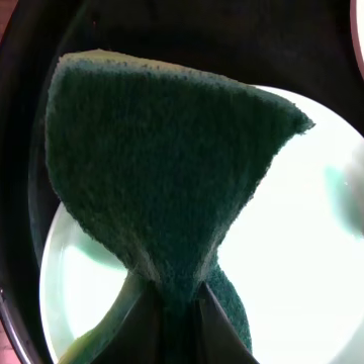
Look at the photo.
1. How far does the spot at pixel <233, 44> lie from the point of view of this shot?
Approximately 6.6 inches
2. For the log: distance between the dark green sponge at <153, 161> and the spot at pixel <31, 339>?
Approximately 4.7 inches
3. Compare the depth of the dark green sponge at <153, 161> and the spot at pixel <31, 339>. Which is farther?
The spot at pixel <31, 339>
4. I'm wondering how far the spot at pixel <56, 60> is from the spot at pixel <233, 44>.
Approximately 3.4 inches
5. How much depth separates the spot at pixel <54, 315> from the spot at pixel <311, 144>?
Approximately 1.1 inches
6. Please report the distance between the lens and the spot at pixel <173, 196>.
Approximately 3.3 inches
7. What is the depth value of the spot at pixel <56, 60>?
Approximately 5.9 inches
8. How far away from the viewer does the spot at pixel <22, 179> sit?
Approximately 5.9 inches
